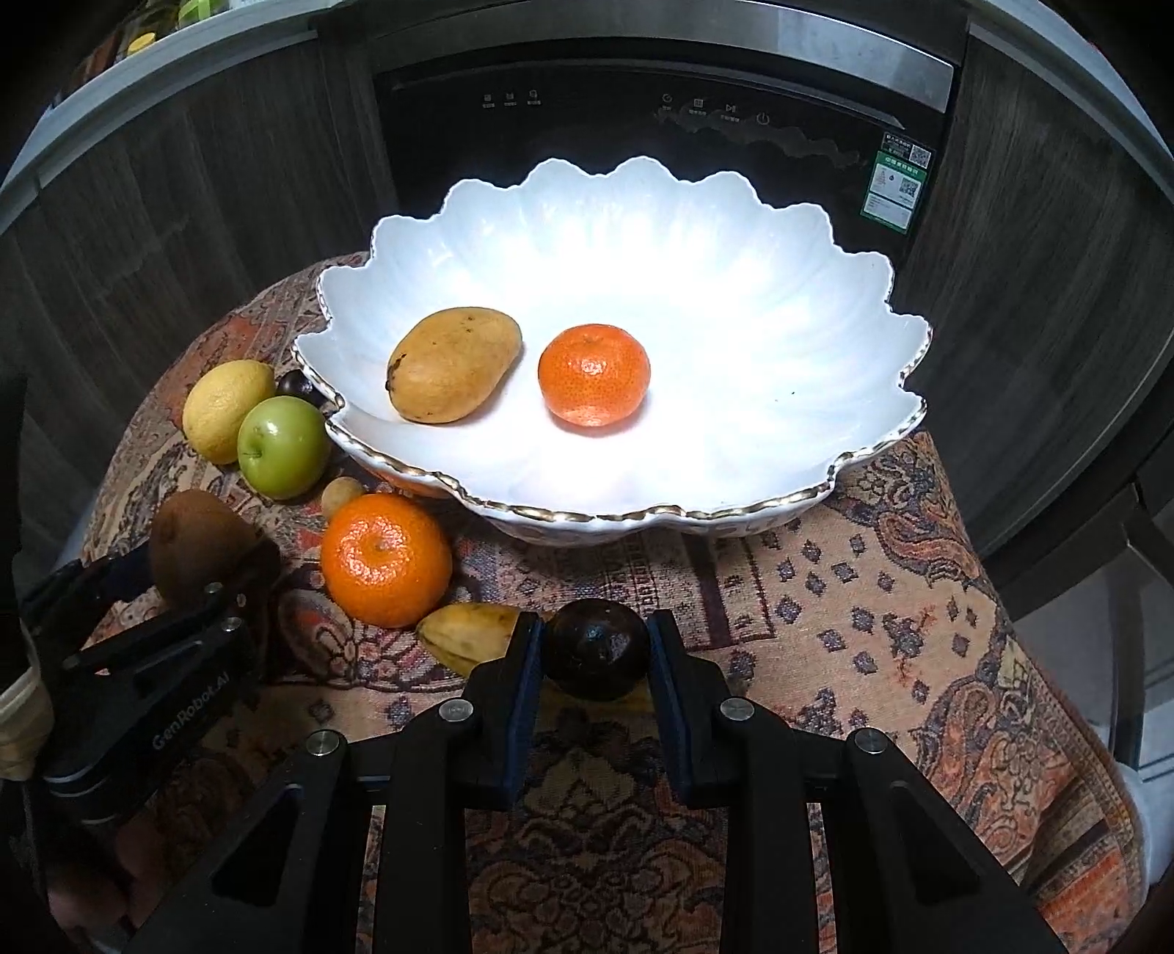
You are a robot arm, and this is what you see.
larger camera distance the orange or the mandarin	mandarin
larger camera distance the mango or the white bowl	white bowl
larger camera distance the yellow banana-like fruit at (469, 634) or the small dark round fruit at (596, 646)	yellow banana-like fruit
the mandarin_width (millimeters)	45
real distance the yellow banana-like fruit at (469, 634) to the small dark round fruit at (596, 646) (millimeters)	50
